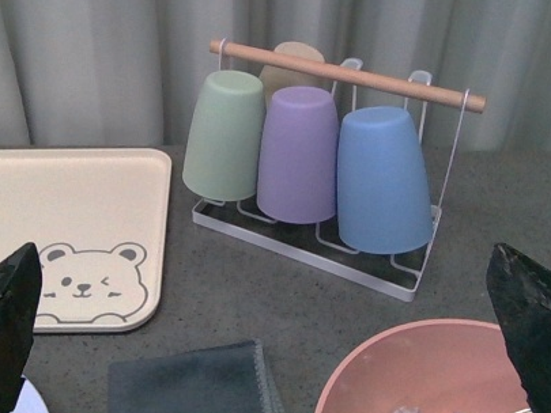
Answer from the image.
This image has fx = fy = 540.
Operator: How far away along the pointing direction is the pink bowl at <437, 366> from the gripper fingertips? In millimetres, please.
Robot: 146 mm
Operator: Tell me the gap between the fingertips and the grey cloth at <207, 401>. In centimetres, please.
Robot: 32.4 cm
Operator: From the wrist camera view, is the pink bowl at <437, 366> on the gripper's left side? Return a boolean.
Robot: False
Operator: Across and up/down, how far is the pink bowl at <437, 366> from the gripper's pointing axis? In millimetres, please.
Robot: 135 mm to the right, 226 mm down
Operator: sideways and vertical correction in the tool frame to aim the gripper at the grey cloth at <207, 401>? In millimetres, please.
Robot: 10 mm to the left, 282 mm down
